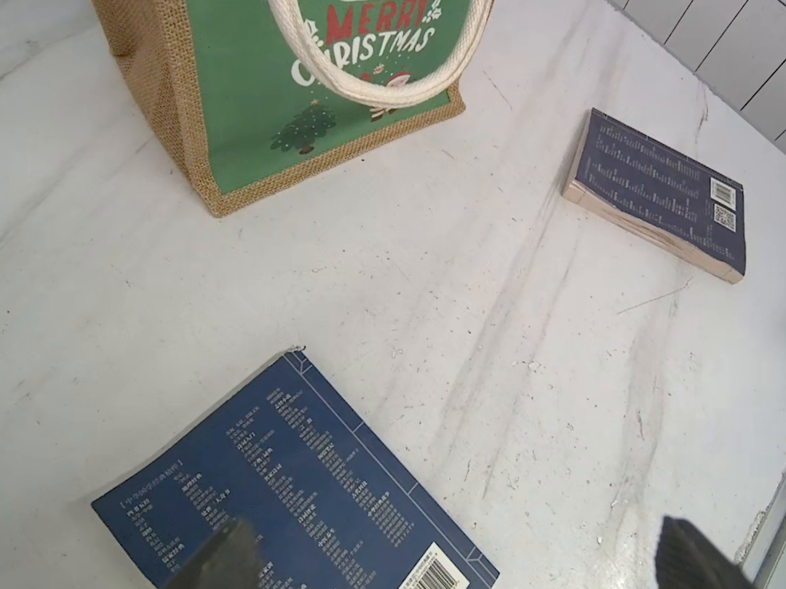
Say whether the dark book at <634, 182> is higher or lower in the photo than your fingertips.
In the photo, the dark book at <634, 182> appears higher than the fingertips.
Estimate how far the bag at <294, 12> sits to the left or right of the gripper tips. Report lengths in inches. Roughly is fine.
Just about 3 in to the left.
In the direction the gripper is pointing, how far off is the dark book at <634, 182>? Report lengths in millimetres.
Approximately 397 mm.
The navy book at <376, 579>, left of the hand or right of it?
Looks like left.
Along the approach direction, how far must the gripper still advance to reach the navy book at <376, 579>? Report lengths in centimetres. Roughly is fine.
Looks like 10 cm.
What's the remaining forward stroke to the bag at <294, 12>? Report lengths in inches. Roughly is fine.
Approximately 8 in.
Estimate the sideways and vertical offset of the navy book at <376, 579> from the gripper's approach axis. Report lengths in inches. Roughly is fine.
It's 2 in to the left and 7 in down.
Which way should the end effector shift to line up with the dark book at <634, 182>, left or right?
Looks like right.
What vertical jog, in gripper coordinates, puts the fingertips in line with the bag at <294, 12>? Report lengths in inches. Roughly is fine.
For the arm to point straight at the bag at <294, 12>, its up/down shift in the gripper's own frame is 3 in up.
